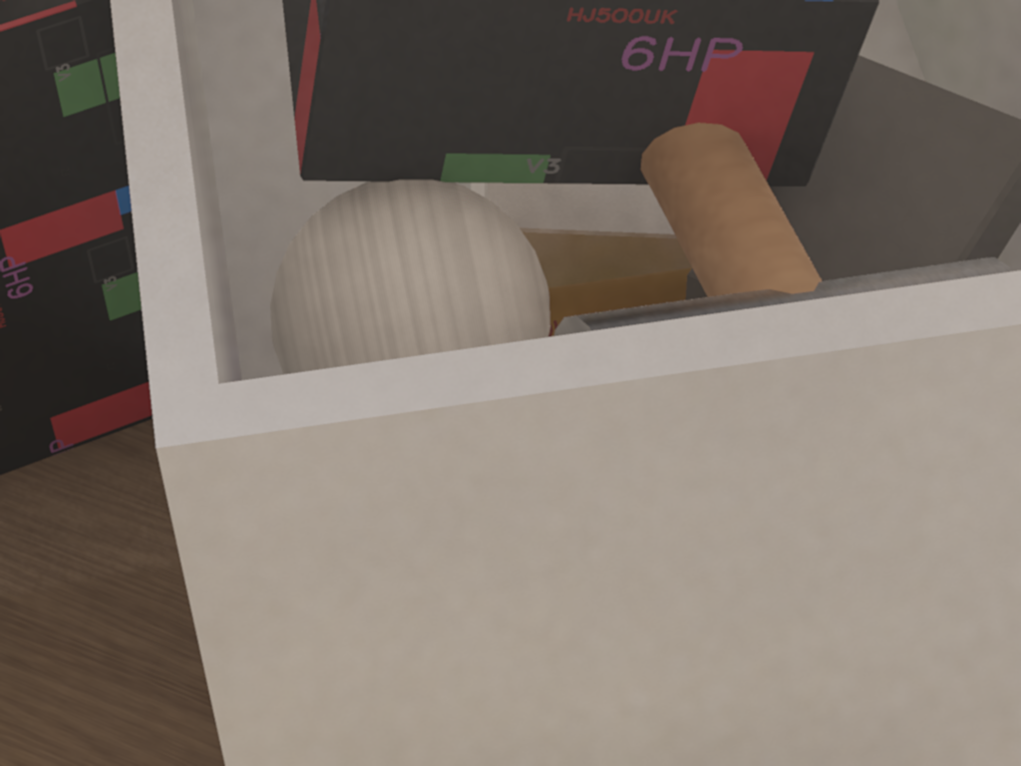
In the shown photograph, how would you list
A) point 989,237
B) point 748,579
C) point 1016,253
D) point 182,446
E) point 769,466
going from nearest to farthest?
point 182,446
point 769,466
point 748,579
point 989,237
point 1016,253

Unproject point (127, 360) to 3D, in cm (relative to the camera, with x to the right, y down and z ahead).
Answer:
(-11.0, -0.6, 72.0)

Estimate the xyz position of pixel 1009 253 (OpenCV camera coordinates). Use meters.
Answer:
(0.151, -0.039, 0.758)

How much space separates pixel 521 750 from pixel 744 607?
70mm

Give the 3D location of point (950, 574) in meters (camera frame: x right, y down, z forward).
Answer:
(0.098, 0.043, 0.556)

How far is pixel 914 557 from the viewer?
547 millimetres

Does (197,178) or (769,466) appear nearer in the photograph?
(769,466)

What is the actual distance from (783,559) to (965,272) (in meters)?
0.09

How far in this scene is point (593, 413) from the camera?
1.592 feet

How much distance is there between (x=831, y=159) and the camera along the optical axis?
0.63m

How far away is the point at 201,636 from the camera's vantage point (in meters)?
0.53

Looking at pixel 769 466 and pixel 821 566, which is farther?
pixel 821 566

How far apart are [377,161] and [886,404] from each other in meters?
0.15

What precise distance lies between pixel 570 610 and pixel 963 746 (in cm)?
13.5

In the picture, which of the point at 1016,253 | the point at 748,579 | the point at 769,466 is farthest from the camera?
the point at 1016,253

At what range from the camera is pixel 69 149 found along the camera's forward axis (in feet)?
2.12

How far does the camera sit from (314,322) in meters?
0.57

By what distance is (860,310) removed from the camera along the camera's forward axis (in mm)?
488

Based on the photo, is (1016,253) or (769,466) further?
(1016,253)

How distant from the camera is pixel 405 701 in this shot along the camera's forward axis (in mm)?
560

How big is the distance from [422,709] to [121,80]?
155 millimetres

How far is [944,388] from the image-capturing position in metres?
0.50
